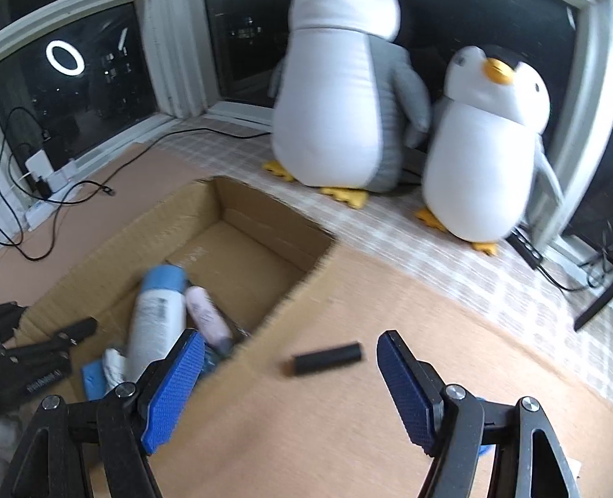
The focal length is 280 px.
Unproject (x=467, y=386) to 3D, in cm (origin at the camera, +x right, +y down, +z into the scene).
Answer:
(13.1, 10.8, 18.1)

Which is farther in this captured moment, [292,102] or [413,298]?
[292,102]

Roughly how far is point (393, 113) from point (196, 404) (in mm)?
311

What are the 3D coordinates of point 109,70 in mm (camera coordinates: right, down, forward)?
(-412, -392, 407)

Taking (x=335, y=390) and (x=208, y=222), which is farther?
(x=208, y=222)

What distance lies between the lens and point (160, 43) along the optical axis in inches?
16.92

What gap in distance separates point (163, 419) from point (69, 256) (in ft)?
1.189

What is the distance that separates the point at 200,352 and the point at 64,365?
0.469 feet

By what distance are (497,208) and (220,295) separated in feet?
0.901

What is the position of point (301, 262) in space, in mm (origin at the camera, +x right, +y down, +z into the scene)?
(-4, 12, 252)

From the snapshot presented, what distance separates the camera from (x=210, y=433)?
0.164m

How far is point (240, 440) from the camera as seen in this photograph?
0.531ft

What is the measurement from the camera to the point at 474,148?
216 millimetres

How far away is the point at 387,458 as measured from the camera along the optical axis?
0.494ft

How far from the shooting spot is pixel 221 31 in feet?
1.445

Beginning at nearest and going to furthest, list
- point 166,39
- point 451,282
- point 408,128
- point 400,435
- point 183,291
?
point 400,435, point 183,291, point 451,282, point 408,128, point 166,39

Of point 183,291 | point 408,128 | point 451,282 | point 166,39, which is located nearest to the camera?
point 183,291

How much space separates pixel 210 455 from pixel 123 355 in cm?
10.6

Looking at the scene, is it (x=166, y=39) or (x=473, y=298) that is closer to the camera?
(x=473, y=298)

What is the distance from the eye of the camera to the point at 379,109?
263mm

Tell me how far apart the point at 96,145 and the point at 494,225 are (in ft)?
2.356

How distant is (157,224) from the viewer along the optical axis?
250mm

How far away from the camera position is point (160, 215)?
24.9 centimetres
